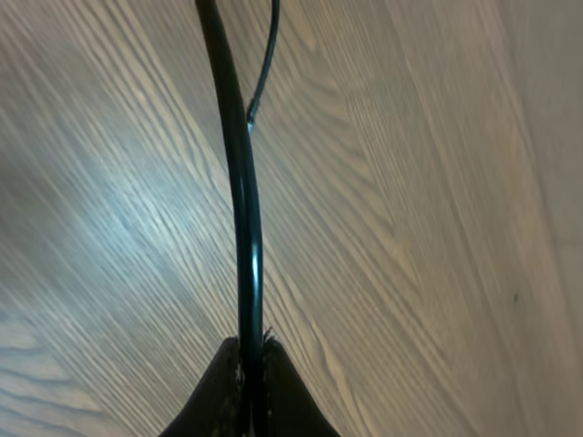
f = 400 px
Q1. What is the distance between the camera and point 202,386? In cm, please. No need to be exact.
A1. Roughly 7 centimeters from the viewpoint.

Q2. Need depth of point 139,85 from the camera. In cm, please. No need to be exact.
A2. That's 24 centimeters.

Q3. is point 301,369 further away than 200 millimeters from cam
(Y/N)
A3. Y.

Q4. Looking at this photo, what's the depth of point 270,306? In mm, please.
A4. I'd estimate 318 millimeters.

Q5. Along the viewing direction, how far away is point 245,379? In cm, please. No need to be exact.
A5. Point 245,379 sits about 8 centimeters away.

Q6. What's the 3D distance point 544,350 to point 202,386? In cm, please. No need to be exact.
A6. Just about 68 centimeters.

